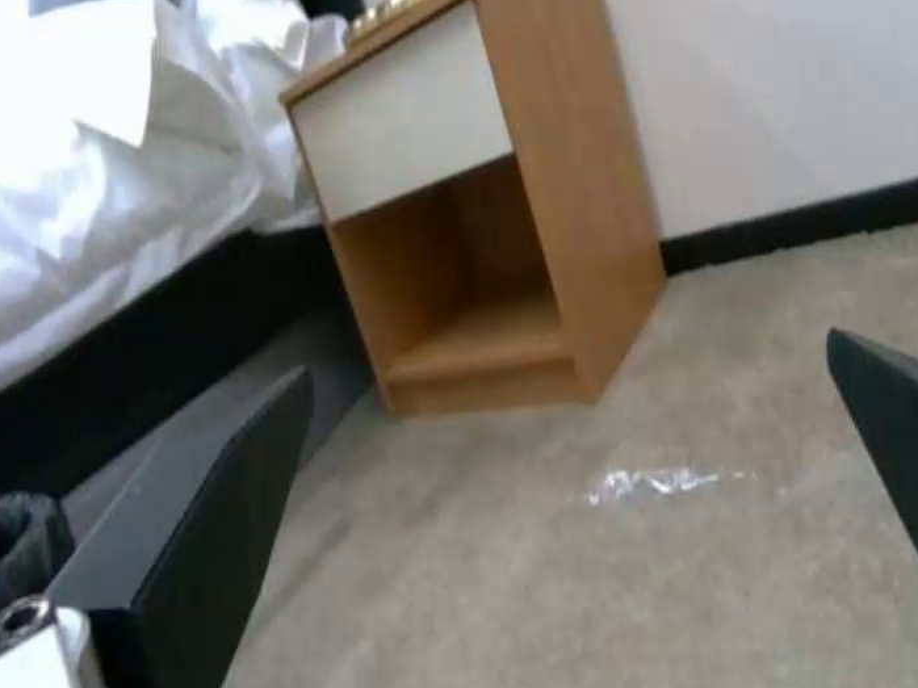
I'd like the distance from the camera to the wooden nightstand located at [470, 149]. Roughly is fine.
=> About 82 centimeters
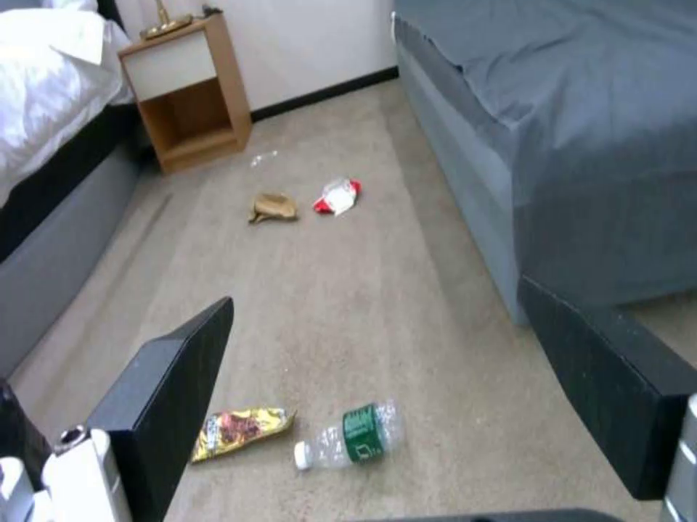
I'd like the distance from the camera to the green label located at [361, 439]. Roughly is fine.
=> About 54 centimeters
